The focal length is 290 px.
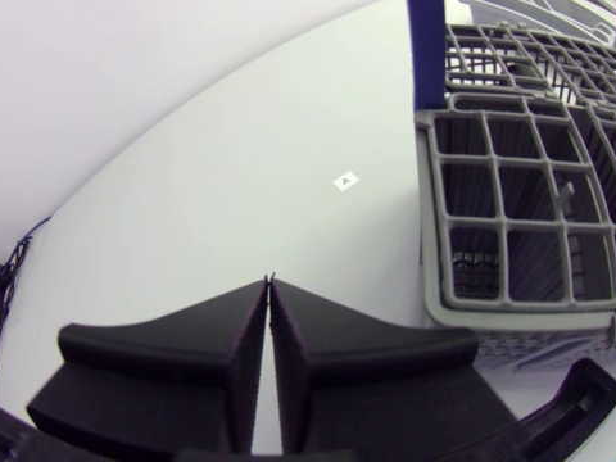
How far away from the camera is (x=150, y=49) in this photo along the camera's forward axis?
36.8 centimetres

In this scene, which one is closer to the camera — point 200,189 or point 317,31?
point 200,189

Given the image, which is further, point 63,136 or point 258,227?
point 63,136

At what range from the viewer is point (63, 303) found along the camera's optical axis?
0.901ft

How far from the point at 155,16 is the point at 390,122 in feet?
1.365

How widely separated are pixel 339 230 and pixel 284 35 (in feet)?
1.516

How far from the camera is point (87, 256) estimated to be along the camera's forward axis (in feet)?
1.013

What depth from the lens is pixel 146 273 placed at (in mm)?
254

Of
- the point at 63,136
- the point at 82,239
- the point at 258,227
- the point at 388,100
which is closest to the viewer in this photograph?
the point at 258,227

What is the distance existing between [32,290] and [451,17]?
86.6 cm

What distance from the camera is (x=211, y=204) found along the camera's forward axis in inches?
10.95

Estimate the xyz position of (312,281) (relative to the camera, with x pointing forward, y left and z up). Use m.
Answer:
(0.201, -0.004, -0.035)

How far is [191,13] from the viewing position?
14.26 inches

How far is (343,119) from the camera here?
11.22 inches

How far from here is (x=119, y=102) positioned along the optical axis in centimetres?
40.0

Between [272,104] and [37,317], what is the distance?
469 millimetres

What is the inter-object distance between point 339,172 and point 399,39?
11.12 inches

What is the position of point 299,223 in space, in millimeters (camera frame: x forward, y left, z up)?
(232, 7, 6)

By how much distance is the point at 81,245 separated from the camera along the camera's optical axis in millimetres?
329

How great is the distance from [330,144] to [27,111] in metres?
0.524

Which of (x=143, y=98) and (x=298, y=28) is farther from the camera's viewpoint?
(x=298, y=28)

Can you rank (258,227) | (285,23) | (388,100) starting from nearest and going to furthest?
(258,227) < (388,100) < (285,23)

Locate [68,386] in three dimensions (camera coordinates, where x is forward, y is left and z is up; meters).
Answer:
(0.030, 0.037, -0.027)
